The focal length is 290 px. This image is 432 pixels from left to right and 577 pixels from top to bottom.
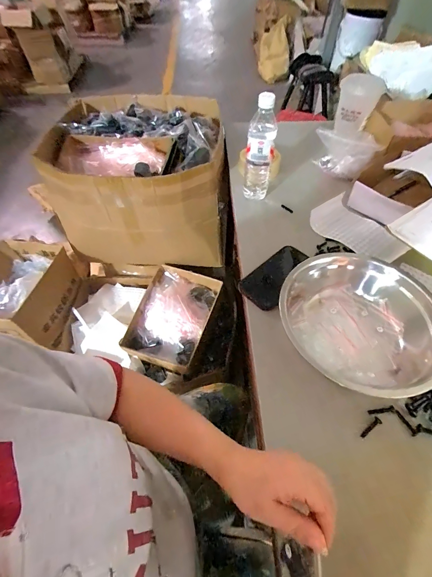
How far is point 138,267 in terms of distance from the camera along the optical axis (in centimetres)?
108.6

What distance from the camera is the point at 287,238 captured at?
2.229 feet

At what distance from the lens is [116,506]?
271 millimetres

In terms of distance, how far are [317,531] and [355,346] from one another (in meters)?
0.284

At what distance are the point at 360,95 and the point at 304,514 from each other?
928mm

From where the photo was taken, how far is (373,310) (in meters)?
0.522

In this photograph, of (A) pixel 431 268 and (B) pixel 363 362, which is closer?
(B) pixel 363 362

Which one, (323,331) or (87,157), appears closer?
(323,331)

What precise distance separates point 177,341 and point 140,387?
54.6cm

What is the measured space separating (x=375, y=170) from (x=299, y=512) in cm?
78.0

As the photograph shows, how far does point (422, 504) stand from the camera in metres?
0.363

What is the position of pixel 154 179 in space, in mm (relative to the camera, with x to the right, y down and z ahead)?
(-149, -263, 692)

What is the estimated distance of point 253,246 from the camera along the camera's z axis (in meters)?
0.697

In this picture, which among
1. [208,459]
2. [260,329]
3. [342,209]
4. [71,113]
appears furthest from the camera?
[71,113]

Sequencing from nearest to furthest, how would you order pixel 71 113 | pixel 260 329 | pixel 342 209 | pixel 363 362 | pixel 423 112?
pixel 363 362, pixel 260 329, pixel 342 209, pixel 423 112, pixel 71 113

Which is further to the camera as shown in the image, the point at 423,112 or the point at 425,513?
the point at 423,112

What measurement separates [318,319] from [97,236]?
2.478ft

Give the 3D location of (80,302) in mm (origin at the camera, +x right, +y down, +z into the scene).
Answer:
(-496, 52, 1044)

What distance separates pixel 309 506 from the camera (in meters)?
0.272

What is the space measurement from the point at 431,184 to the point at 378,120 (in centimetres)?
38.2

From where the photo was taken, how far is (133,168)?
0.827 m

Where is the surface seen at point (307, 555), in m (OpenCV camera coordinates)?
(0.092, 0.266, 0.285)

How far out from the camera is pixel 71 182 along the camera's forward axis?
28.41 inches
